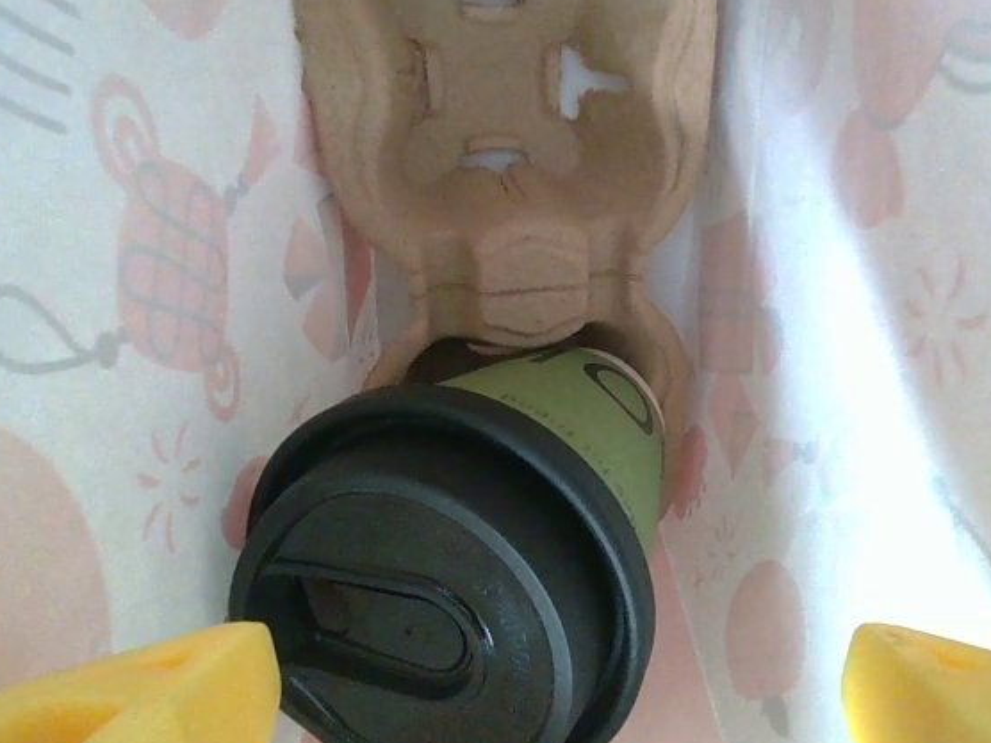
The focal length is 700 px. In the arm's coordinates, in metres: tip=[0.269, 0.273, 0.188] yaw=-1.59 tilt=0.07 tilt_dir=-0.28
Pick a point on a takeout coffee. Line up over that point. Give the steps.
Takeout coffee: pixel (448, 599)
Spot straight below the gripper: (556, 511)
Gap right in the picture ~ -0.019 m
Gap up in the picture ~ -0.010 m
Picture right, in the arm's axes = (cos(yaw), sin(yaw)) = (cos(-1.59), sin(-1.59)) = (-0.019, -1.000)
Picture up, in the arm's axes = (-sin(yaw), cos(yaw)) = (1.000, -0.019)
Move = gap right * picture right + gap up * picture up = -0.019 * (-0.019, -1.000) + (-0.010) * (1.000, -0.019) = (-0.010, 0.019) m
Target = tip + move = (0.269, 0.273) + (-0.010, 0.019) = (0.259, 0.292) m
Distance to move = sqrt((-0.010)**2 + 0.019**2) = 0.021 m
Lined up before the move (within 0.02 m)? 0.021 >= 0.02, so no
